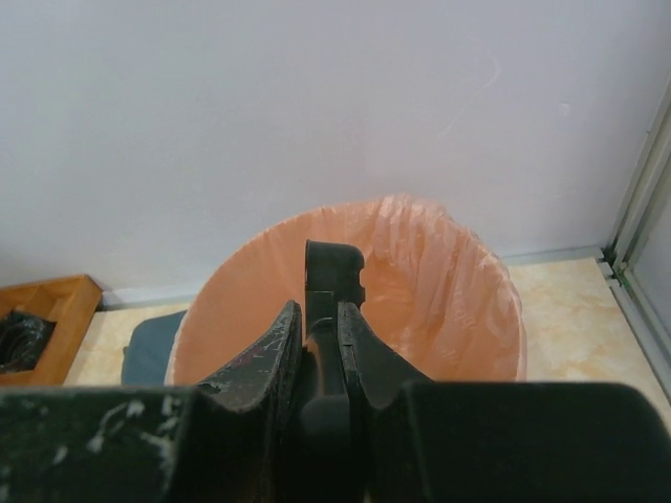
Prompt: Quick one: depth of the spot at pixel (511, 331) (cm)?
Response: Roughly 25.5 cm.

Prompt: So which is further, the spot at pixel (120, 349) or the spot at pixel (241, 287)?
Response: The spot at pixel (120, 349).

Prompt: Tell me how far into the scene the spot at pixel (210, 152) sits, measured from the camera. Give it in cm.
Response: Roughly 48.8 cm.

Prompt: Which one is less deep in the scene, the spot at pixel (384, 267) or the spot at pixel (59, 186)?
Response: The spot at pixel (384, 267).

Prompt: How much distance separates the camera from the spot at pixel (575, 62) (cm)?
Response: Roughly 39.3 cm.

